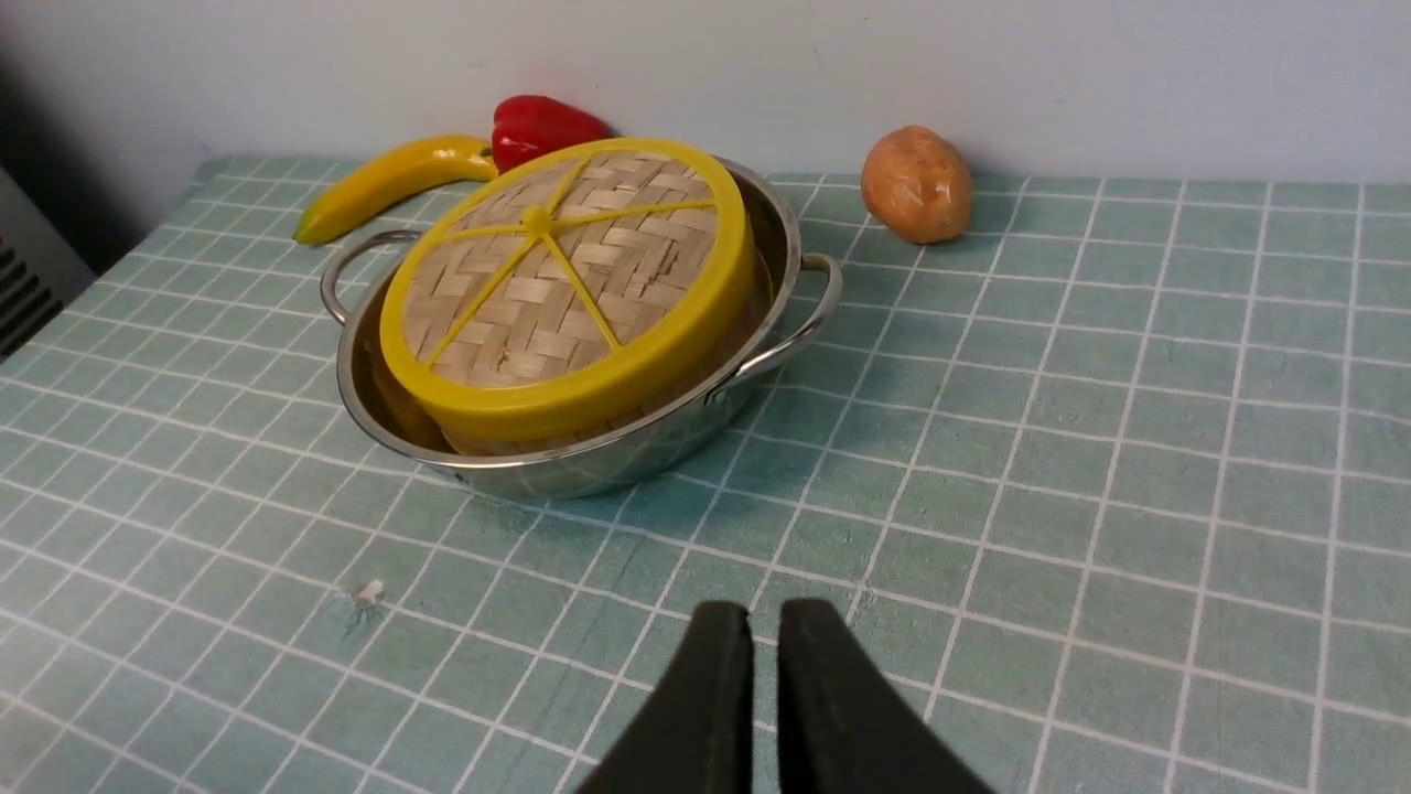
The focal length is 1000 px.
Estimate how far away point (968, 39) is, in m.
0.63
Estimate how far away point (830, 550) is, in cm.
49.6
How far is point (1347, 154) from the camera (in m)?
0.59
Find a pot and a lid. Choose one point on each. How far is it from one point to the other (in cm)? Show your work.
Pot: pixel (600, 464), depth ≈ 51.0 cm
Lid: pixel (566, 293), depth ≈ 53.0 cm
Offset in the image plane ≈ 9.2 cm
Depth offset = 53.0 - 51.0 = 2.0 cm
Total distance = √(offset in the image plane² + depth offset²) = √(9.2² + 2.0²) = 9.4 cm
